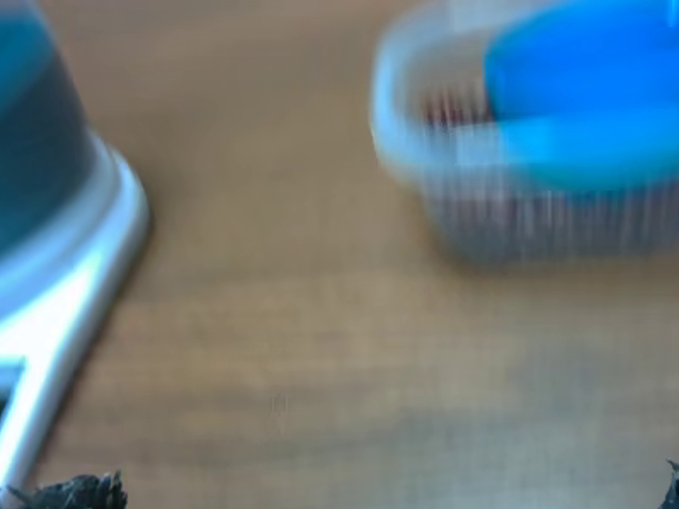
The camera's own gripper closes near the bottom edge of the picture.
(1) For alignment with the blue scoop seen at (662, 82), would you move the gripper left or right? Answer in a sentence.
Solution: Aligning the TCP with the blue scoop seen at (662, 82) requires a shift to the right.
(2) How far ahead of the fingertips, along the gripper's axis, is the blue scoop seen at (662, 82) in inches? Roughly is fine. Answer in a sentence.
Solution: Along the tool axis, the blue scoop seen at (662, 82) sits beyond the tool tip by 5 inches.
